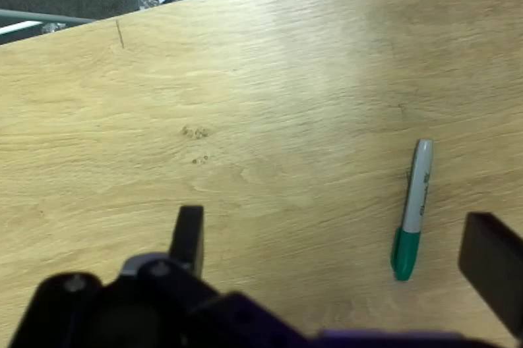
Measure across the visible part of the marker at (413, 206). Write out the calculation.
Real size ≈ 13.7 cm
Edge pixels: (399, 281), (427, 140)
Apparent size = √((427 − 399)² + (281 − 140)²) = 144 px
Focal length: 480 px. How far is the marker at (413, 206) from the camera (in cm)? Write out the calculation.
Depth = focal length × real size / apparent size = 480 × 13.7 / 144 = 45.7 cm
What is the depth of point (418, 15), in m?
0.409
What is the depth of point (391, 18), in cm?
41.1
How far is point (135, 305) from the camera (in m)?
0.112
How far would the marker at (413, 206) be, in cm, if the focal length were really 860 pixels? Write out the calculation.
Depth = focal length × real size / apparent size = 860 × 13.7 / 144 = 81.8 cm
